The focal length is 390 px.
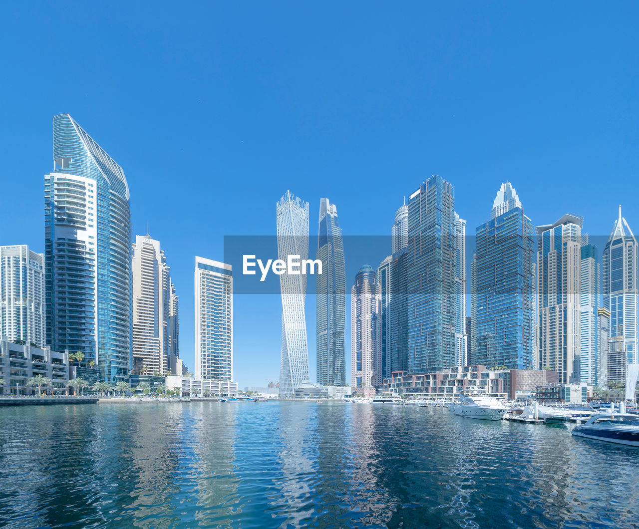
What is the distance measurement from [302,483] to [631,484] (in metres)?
30.1

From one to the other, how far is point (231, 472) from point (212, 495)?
25.3 feet

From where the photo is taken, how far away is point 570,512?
89.0 feet

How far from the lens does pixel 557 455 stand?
49.7 meters

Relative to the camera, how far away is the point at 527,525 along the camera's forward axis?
24531 millimetres

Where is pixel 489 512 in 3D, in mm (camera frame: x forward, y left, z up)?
(26844, -11685, -17023)

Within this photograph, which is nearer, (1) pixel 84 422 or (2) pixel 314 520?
(2) pixel 314 520

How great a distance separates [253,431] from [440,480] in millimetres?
43360

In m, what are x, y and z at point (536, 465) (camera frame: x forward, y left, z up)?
(42.91, -23.76, -22.01)

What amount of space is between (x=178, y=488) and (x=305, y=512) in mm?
11320

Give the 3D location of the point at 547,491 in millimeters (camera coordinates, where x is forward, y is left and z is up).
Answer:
(32094, -18716, -18635)

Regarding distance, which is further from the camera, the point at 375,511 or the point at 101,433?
the point at 101,433

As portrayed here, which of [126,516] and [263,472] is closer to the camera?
[126,516]

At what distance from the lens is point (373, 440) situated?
60625 mm

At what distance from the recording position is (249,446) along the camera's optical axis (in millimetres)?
52094

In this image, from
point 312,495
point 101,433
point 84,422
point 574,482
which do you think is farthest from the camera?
point 84,422

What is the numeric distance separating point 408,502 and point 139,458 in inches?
1144

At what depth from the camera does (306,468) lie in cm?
3888

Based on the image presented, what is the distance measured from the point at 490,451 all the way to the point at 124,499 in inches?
1736

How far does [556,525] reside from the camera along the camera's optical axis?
24.7 m

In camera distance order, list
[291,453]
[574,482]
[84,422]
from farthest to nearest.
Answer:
[84,422], [291,453], [574,482]

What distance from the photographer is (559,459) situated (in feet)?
152

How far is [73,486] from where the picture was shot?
1215 inches
